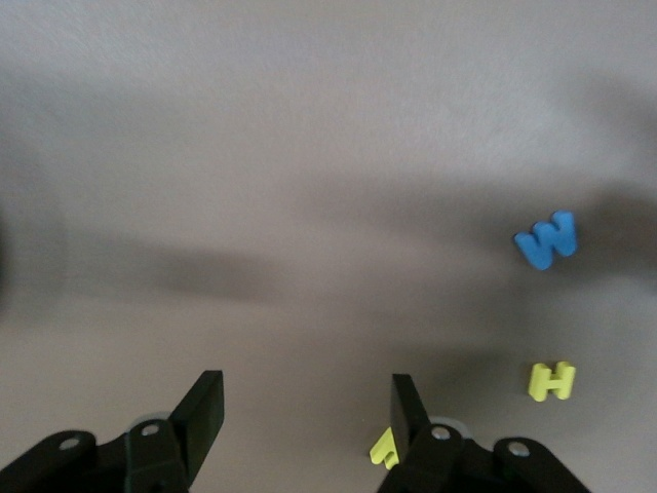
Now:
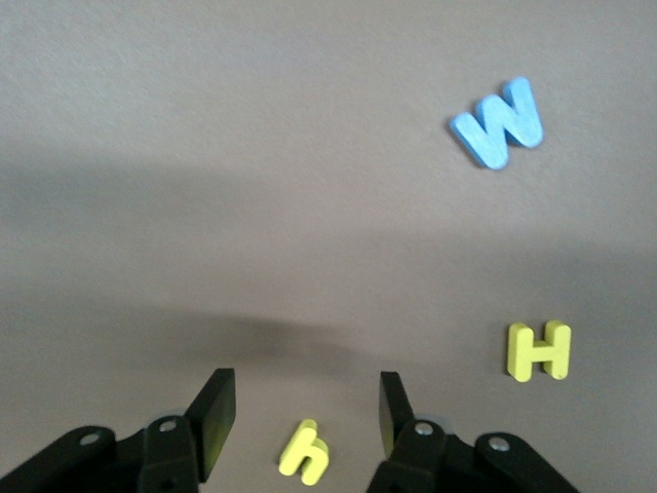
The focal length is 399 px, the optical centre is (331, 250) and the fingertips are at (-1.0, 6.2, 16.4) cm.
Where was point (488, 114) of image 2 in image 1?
[542, 236]
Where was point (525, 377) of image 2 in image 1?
[541, 398]
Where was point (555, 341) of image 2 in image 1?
[563, 376]
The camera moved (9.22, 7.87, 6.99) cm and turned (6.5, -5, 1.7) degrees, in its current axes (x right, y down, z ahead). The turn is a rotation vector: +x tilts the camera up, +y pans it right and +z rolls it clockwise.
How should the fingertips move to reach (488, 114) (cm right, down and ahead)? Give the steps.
Same point in image 1: (542, 236)
Lens distortion: small
With the camera's turn undone = (542, 236) rotated by (-6.5, 5, -1.7) degrees = (589, 275)
Shift in y = 275 - 114 = 161 px
Pixels from centre = 275 - 250 = 25 px
Depth = (focal length * move down - pixels from centre * move ahead) / shift = (399 * 7.87 - 25 * 6.99) / 161 = (3140.13 - 174.75) / 161 = 2965.38 / 161 = 18.4 cm
Right of the camera = (x - centre x) * depth / focal length = (488 - 331) * 18.4 / 399 = 7.2 cm
Down from the camera = (y - centre y) * depth / focal length = (114 - 250) * 18.4 / 399 = -6.3 cm
Offset = (right, down, depth) - fingertips = (7.2, -6.3, 18.4) - (-1.0, 6.2, 16.4) = (8.2, -12.5, 2.0) cm
Would the fingertips close on that exact spot? no
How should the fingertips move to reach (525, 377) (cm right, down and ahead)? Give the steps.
Same point in image 1: (541, 398)
Lens distortion: small
With the camera's turn undone = (541, 398) rotated by (-6.5, 5, -1.7) degrees = (606, 454)
Shift in x = 606 - 525 = 81 px
Pixels from centre = 606 - 331 = 275 px
Depth = (focal length * move right - pixels from centre * move ahead) / shift = (399 * 9.22 - 275 * 6.99) / 81 = (3678.78 - 1922.25) / 81 = 1756.53 / 81 = 21.7 cm
Right of the camera = (x - centre x) * depth / focal length = (525 - 331) * 21.7 / 399 = 10.6 cm
Down from the camera = (y - centre y) * depth / focal length = (377 - 250) * 21.7 / 399 = 6.9 cm
Offset = (right, down, depth) - fingertips = (10.6, 6.9, 21.7) - (-1.0, 6.2, 16.4) = (11.6, 0.7, 5.3) cm
Would the fingertips close on that exact spot? no
